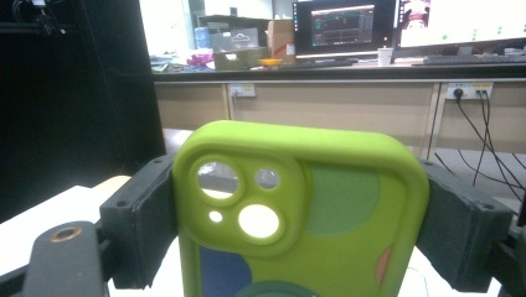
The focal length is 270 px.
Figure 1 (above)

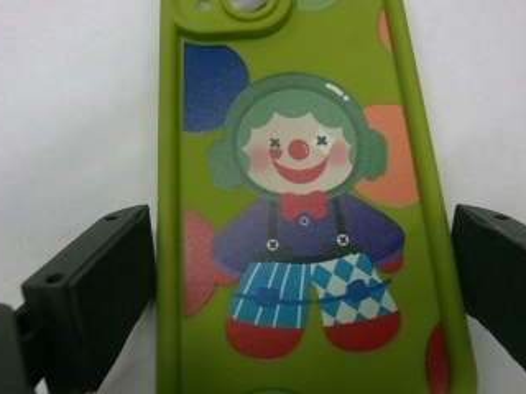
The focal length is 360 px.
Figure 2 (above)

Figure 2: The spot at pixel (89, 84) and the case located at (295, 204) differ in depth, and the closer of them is the case located at (295, 204).
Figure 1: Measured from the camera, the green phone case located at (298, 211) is 76 millimetres away.
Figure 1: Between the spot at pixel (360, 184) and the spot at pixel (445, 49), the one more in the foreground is the spot at pixel (360, 184).
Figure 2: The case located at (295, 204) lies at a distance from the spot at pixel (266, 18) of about 59 millimetres.
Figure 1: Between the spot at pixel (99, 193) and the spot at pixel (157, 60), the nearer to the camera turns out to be the spot at pixel (99, 193).
